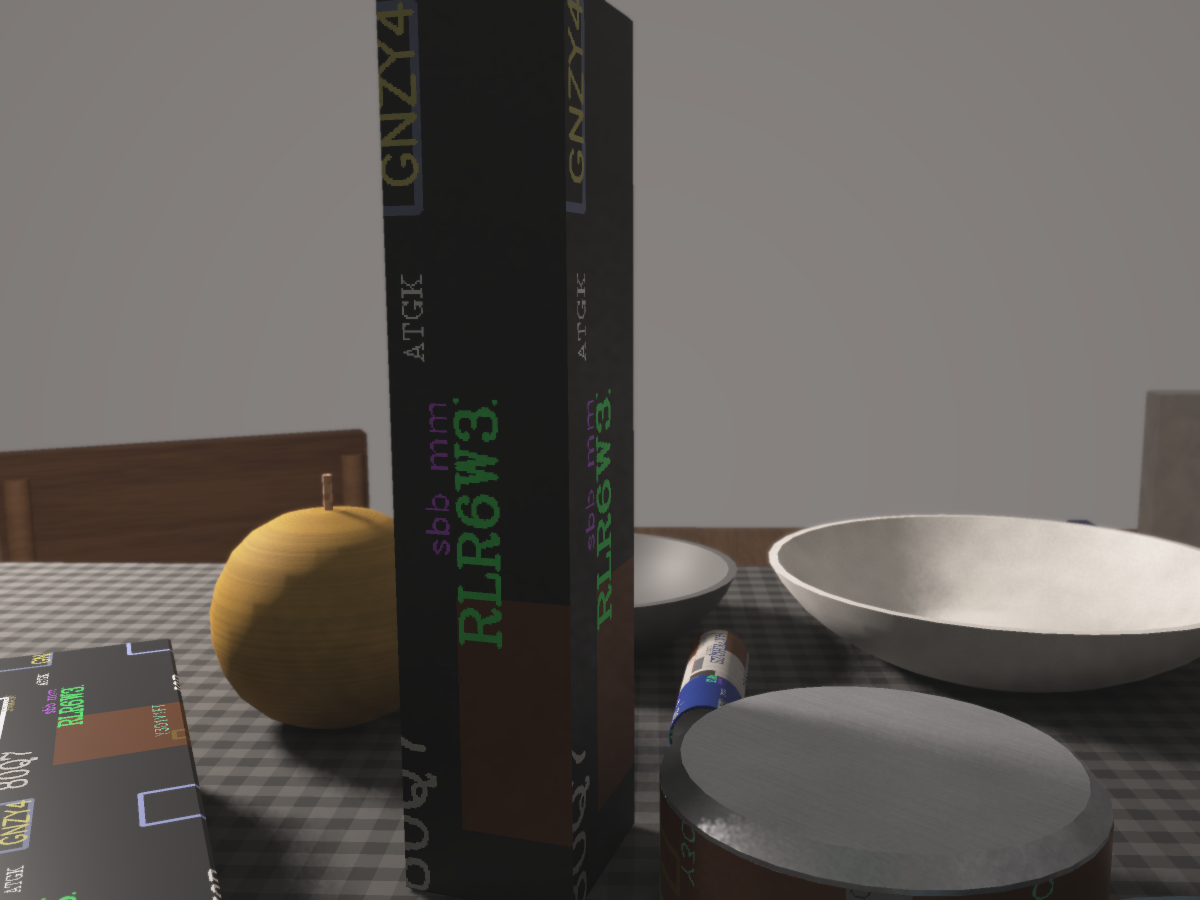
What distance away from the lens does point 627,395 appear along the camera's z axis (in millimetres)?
250

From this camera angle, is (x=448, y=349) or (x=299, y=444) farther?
(x=299, y=444)

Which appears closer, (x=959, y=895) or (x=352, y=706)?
(x=959, y=895)

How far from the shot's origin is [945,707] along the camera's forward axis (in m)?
0.25

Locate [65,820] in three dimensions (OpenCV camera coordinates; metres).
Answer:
(-0.090, 0.062, 0.193)

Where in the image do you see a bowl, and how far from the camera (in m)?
[1000, 592], 0.435 m

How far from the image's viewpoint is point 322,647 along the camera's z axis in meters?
0.30

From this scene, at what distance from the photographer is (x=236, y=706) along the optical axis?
0.35 meters

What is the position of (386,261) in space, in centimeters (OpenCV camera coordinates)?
(-4.1, -3.7, 22.2)

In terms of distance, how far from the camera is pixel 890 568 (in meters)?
0.44

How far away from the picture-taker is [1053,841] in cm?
19.1

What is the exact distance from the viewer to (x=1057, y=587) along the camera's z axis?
429 millimetres

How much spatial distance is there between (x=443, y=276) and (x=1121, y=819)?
20.2 cm

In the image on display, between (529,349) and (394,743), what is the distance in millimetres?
151

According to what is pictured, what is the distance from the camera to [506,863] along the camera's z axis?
0.23 metres

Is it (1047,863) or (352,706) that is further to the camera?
(352,706)

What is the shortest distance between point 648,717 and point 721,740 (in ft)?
0.35

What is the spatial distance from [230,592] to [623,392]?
132 mm
